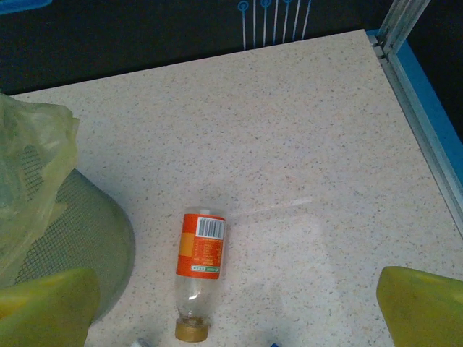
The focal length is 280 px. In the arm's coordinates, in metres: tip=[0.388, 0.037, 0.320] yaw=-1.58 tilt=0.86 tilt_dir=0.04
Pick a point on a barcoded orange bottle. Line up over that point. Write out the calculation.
Barcoded orange bottle: pixel (203, 231)
Going straight down, the gripper lands at: (248, 292)
Gap right in the image ≈ -0.053 m
Gap up in the image ≈ 0.069 m
Image right, in the arm's axes = (cos(yaw), sin(yaw)) = (cos(-1.58), sin(-1.58)) = (-0.009, -1.000)
Image up, in the arm's axes = (-sin(yaw), cos(yaw)) = (1.000, -0.009)
Move = gap right · image right + gap up · image up = -0.053 · (-0.009, -1.000) + 0.069 · (1.000, -0.009) = (0.069, 0.052) m
Goal = tip + move = (0.388, 0.037) + (0.069, 0.052) = (0.457, 0.089) m
Length of the move = √(0.069² + 0.052²) = 0.086 m
Lined up before the move (within 0.02 m)? 0.086 ≥ 0.02, so no
